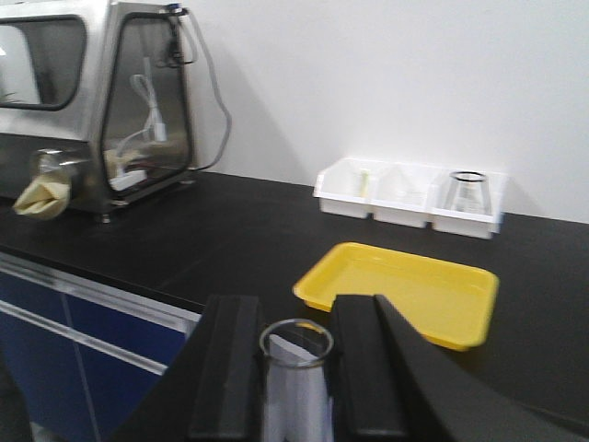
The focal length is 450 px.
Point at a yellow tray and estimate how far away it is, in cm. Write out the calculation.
Pixel: (446, 298)
Edge pixels: (309, 270), (491, 314)
Span in pixels = sqrt((491 - 309)^2 + (314 - 270)^2) = 187 px
Actual span: about 34.4 cm
Depth = focal length * actual span / span in pixels = 450 * 34.4 / 187 = 82.8 cm
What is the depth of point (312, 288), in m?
0.892
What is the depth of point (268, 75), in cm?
148.6
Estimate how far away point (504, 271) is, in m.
0.971
